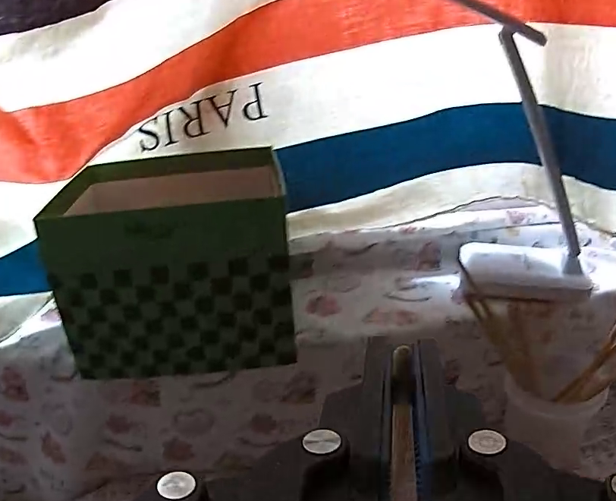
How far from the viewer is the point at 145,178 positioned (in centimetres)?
39.6

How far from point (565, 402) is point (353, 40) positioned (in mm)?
365

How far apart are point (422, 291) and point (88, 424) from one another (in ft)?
1.091

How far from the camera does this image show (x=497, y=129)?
0.414m

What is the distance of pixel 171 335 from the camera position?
1.041 ft

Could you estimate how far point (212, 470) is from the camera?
40.4 centimetres

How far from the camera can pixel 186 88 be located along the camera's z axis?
38.4 cm

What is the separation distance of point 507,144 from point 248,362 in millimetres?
313

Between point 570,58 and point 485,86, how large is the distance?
0.090 metres

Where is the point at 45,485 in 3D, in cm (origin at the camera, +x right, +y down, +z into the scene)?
(-28.2, 23.8, 38.2)

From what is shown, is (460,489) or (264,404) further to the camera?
(264,404)

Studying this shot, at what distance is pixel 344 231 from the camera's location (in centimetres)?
45.8

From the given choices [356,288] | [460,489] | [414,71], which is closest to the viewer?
[460,489]

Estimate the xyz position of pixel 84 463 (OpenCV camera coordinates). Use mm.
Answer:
(-222, 200, 377)

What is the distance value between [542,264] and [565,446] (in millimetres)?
178

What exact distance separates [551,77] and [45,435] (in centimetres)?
56.4

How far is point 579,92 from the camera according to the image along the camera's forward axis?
1.061 ft

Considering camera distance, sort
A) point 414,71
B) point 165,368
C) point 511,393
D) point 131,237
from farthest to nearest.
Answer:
point 414,71, point 511,393, point 165,368, point 131,237

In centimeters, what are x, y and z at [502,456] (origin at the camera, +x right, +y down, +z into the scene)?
(3.2, 3.6, 6.9)

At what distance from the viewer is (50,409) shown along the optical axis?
357 millimetres

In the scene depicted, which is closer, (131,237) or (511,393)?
(131,237)

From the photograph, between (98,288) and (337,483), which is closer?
(337,483)

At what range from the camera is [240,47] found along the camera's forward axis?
39.6 cm
